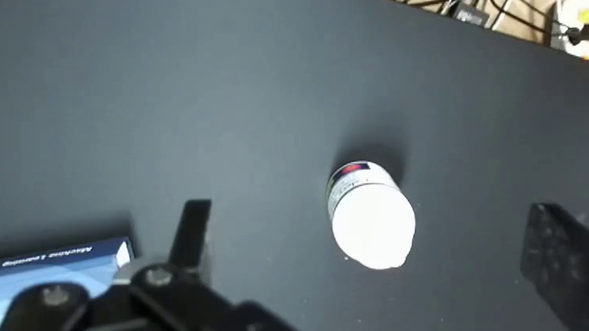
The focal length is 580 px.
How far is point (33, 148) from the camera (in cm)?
46.5
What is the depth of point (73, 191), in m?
0.47
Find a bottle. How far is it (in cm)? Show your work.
Pixel: (372, 225)
Opposite edges: (331, 223), (412, 207)
Apparent size = sqrt((412 - 331)**2 + (223 - 207)**2) = 83 px
Real size ~ 5.4 cm
Distance from the camera = focal length * real size / apparent size = 580 * 5.4 / 83 = 37.7 cm
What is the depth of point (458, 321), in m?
0.50
